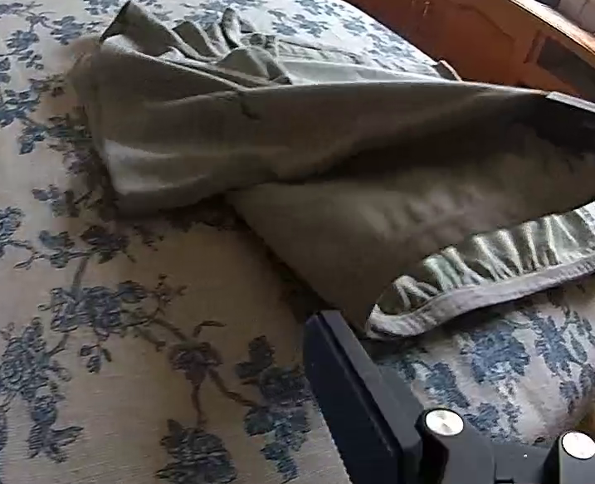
Operator: Give me the depth of the pant leg hem at [490, 272]. (Unit: centimeters) Answer in JSON.
Robot: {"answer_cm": 24.4}
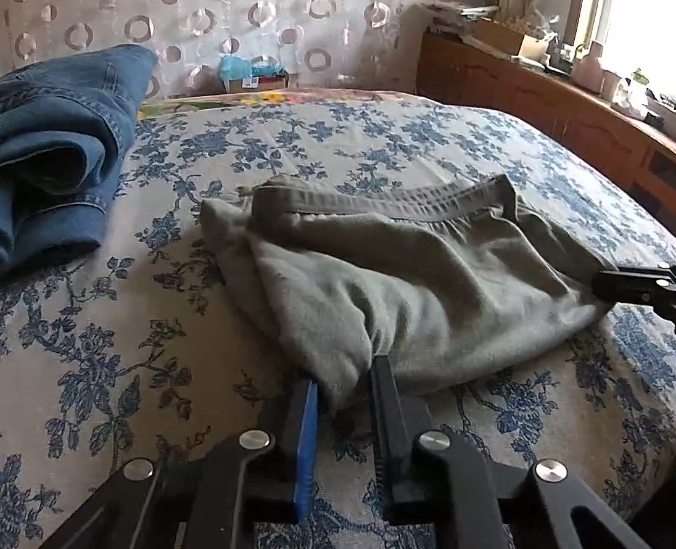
Operator: Give me the depth of point [486, 430]. (Unit: centimeters) Answer in JSON.
Robot: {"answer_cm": 13.7}
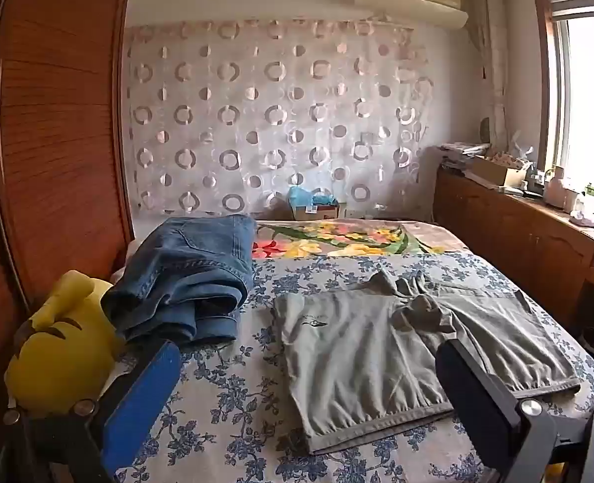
Operator: Give me the depth of point [479, 28]. (Unit: centimeters) Answer in JSON.
Robot: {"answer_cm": 155.8}
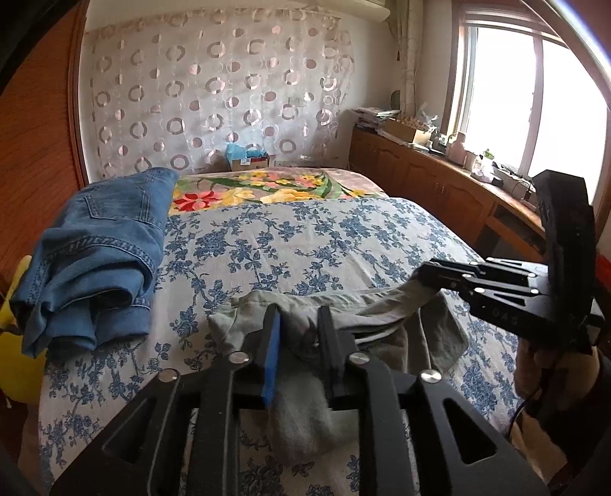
Operator: Give me the depth of point [434, 166]. (Unit: centimeters) Answer in JSON.
Robot: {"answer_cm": 125.0}
